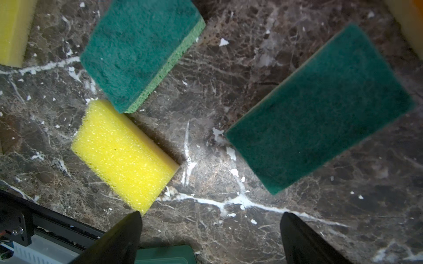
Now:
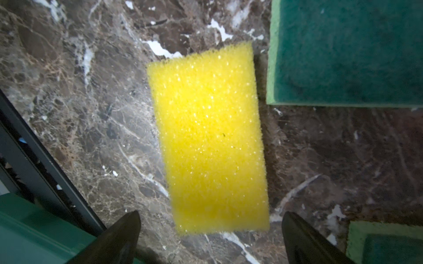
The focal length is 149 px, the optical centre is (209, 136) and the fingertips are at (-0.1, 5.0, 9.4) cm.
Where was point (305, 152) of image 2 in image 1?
[172, 117]
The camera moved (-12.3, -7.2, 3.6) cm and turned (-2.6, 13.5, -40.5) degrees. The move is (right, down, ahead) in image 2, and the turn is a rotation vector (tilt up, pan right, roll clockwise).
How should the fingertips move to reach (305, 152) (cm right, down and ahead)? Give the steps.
Same point in image 1: (172, 117)
Lens distortion: small
With the camera's turn undone = (172, 117) rotated by (2.6, -13.5, 40.5) degrees = (161, 75)
Disparity in x = 161 - 305 = -144 px
Pixels from centre = 161 - 209 = -48 px
Depth = (focal length * move right - pixels from centre * move ahead) / disparity = (149 * (-12.3) - (-48) * 3.6) / (-144) = (-1832.7 - (-172.8)) / (-144) = -1659.9 / (-144) = 11.5 cm
Right of the camera = (x - centre x) * depth / focal length = (305 - 209) * 11.5 / 149 = 7.4 cm
Down from the camera = (y - centre y) * depth / focal length = (152 - 136) * 11.5 / 149 = 1.2 cm
From the fingertips = (right, down, depth) - fingertips = (7.4, 1.2, 11.5) - (-0.1, 5.0, 9.4) = (7.5, -3.8, 2.1) cm
Would closing now pinch that exact spot? no
